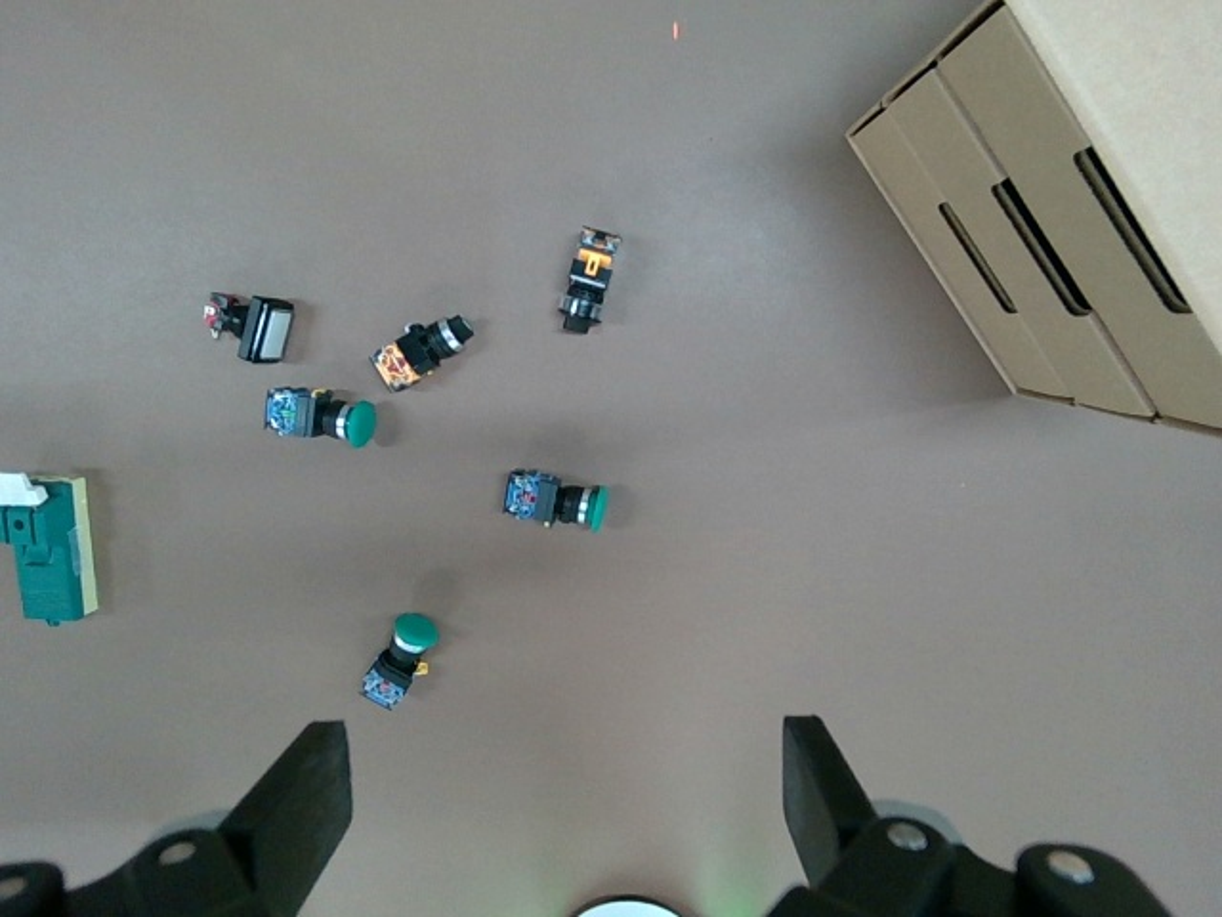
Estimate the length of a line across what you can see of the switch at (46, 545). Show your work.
Physical size ≈ 12.7 cm
Endpoints: (39, 476), (55, 624)
Apparent size = √((55 − 39)² + (624 − 476)²) = 149 px
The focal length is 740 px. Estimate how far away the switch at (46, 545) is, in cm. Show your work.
Distance from the camera = focal length × physical size ÷ apparent size = 740 × 12.7 ÷ 149 = 63.1 cm
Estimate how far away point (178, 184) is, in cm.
57.3
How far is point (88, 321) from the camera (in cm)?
59.7
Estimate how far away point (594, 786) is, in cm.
66.4
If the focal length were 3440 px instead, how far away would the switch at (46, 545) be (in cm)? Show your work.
Distance from the camera = focal length × physical size ÷ apparent size = 3440 × 12.7 ÷ 149 = 293.2 cm
